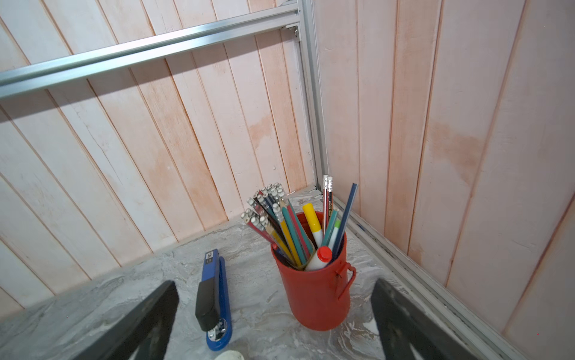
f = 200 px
Query: Must the end effector translate rightward to align with the red pencil cup seen at (314, 293)?
a) No
b) Yes
Result: b) Yes
Query: Based on the hand-eye camera, up or down to aim at the red pencil cup seen at (314, 293)?
a) down
b) up
Result: a) down
Query: Distance the end effector must still advance to come level with the red pencil cup seen at (314, 293)?
a) 5.8 centimetres
b) 8.4 centimetres
c) 4.0 centimetres
d) 2.7 centimetres
Result: b) 8.4 centimetres
